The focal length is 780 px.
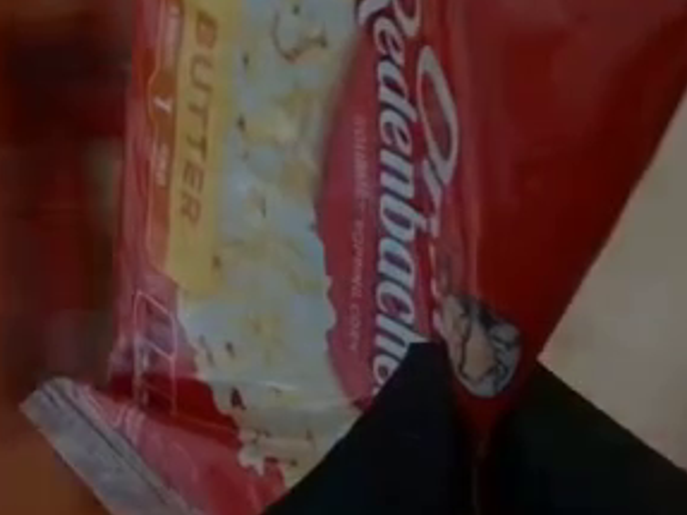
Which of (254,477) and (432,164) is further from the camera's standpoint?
(254,477)

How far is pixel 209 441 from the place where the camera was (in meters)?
0.153

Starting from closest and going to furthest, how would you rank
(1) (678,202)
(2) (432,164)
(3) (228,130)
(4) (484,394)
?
(4) (484,394)
(2) (432,164)
(3) (228,130)
(1) (678,202)

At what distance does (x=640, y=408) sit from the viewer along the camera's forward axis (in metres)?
0.263

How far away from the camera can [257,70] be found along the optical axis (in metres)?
0.126

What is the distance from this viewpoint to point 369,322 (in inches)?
4.85

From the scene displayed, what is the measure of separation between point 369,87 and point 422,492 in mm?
66

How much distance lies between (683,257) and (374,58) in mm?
175

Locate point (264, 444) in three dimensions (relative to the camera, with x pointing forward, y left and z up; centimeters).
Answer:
(14.3, 1.4, -3.4)

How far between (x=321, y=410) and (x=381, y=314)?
2.3 cm

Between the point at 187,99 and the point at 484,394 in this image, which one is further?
the point at 187,99

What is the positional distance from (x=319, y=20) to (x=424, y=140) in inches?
1.00

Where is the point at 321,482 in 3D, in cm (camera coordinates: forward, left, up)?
(6.8, 0.2, -2.0)

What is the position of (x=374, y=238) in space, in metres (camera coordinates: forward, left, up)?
(0.119, -0.005, 0.003)

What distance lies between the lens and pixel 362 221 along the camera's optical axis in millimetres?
119

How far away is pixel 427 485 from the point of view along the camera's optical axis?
6.7cm

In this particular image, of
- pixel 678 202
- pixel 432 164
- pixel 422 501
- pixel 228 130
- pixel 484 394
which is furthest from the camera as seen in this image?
pixel 678 202

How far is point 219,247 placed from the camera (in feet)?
0.455

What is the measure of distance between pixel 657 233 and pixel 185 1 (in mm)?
180

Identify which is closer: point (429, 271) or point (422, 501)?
point (422, 501)

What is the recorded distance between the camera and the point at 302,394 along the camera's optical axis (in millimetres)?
135

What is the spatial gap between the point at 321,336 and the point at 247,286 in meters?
0.017

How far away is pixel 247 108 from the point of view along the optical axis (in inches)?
5.08
